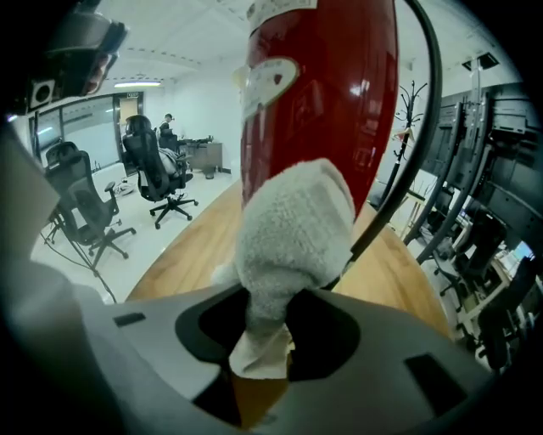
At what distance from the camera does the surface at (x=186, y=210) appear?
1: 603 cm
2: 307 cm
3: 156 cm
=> 3
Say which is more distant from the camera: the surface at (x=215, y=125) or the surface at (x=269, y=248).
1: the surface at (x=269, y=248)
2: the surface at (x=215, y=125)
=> 2
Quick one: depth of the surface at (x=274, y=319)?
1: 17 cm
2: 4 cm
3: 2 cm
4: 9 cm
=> 4
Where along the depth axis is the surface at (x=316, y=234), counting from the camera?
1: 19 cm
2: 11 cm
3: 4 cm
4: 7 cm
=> 4
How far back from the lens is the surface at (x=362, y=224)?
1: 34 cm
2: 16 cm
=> 1
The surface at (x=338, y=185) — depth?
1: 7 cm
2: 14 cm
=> 1
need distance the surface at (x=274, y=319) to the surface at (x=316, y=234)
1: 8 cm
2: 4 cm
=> 1
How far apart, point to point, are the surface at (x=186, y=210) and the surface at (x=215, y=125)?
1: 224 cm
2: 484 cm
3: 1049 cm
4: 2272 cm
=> 1
